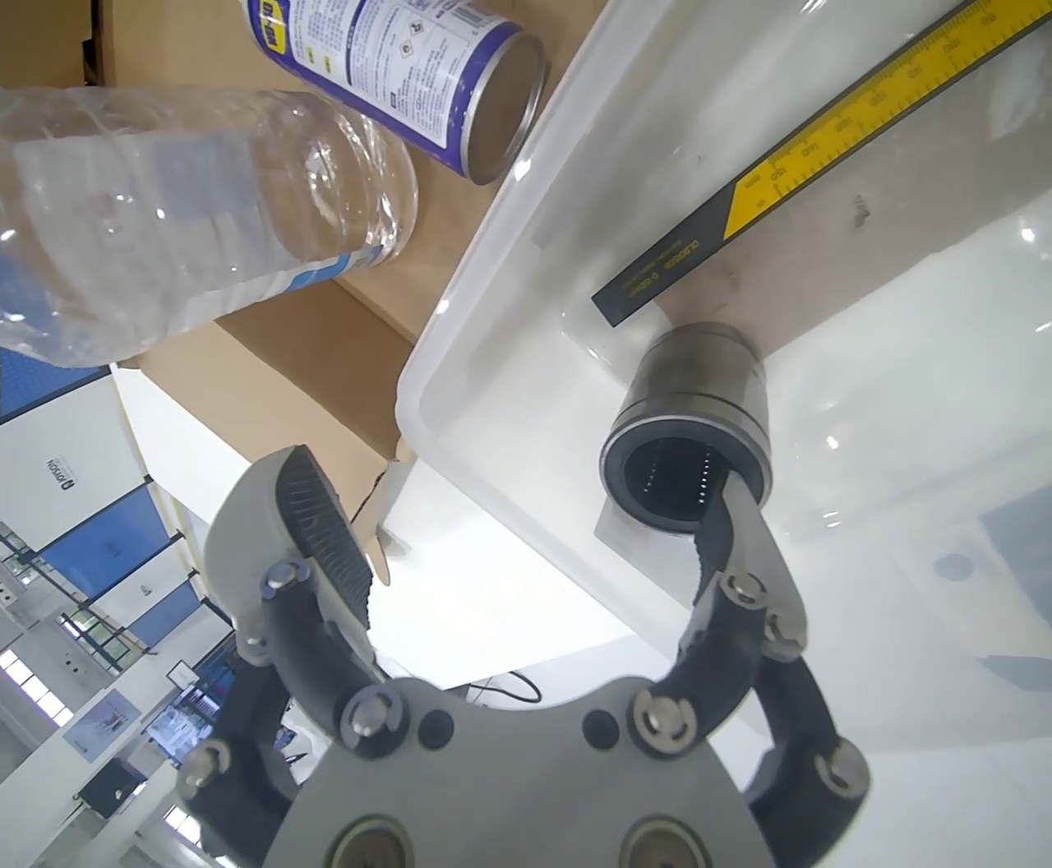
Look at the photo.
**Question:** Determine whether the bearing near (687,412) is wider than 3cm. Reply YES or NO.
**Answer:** YES

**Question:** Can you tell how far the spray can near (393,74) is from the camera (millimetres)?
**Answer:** That's 108mm.

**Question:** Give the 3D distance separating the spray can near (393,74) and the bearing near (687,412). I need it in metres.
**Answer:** About 0.131m, straight-line.

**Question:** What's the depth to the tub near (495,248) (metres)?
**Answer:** The camera is 0.078m from the tub near (495,248).

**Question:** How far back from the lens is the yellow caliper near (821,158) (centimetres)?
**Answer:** I'd estimate 10.9cm.

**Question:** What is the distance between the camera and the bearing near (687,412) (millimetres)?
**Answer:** About 114mm from the camera.

